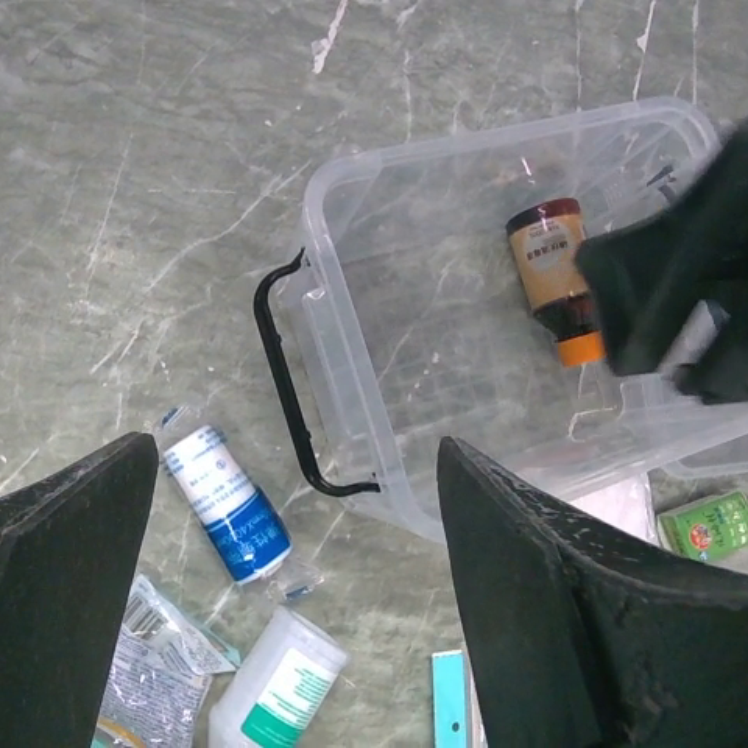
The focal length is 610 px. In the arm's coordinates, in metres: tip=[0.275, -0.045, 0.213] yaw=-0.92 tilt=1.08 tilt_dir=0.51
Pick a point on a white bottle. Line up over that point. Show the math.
White bottle: at (284, 678)
Going straight down, the gripper lands at: (244, 477)
Error right in the image ≈ 0.020 m
Error up in the image ≈ -0.096 m
Image right, in the arm's axes = (cos(yaw), sin(yaw)) = (cos(-0.92), sin(-0.92)) = (0.606, -0.796)
Image up, in the arm's axes = (-sin(yaw), cos(yaw)) = (0.796, 0.606)
Move = error right × image right + error up × image up = 0.020 × (0.606, -0.796) + (-0.096) × (0.796, 0.606) = (-0.064, -0.074) m
Goal = tip + move = (0.275, -0.045) + (-0.064, -0.074) = (0.211, -0.119) m
Distance to move = √((-0.064)² + (-0.074)²) = 0.098 m
Lined up to begin with (within 0.02 m)? 0.098 ≥ 0.02, so no
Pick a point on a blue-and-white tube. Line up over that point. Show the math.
Blue-and-white tube: at (246, 530)
Going straight down, the gripper lands at: (244, 477)
Error right in the image ≈ 0.002 m
Error up in the image ≈ -0.027 m
Image right, in the arm's axes = (cos(yaw), sin(yaw)) = (cos(-0.92), sin(-0.92)) = (0.606, -0.796)
Image up, in the arm's axes = (-sin(yaw), cos(yaw)) = (0.796, 0.606)
Move = error right × image right + error up × image up = 0.002 × (0.606, -0.796) + (-0.027) × (0.796, 0.606) = (-0.020, -0.018) m
Goal = tip + move = (0.275, -0.045) + (-0.020, -0.018) = (0.255, -0.063) m
Distance to move = √((-0.020)² + (-0.018)²) = 0.027 m
Lined up to begin with (within 0.02 m)? 0.027 ≥ 0.02, so no
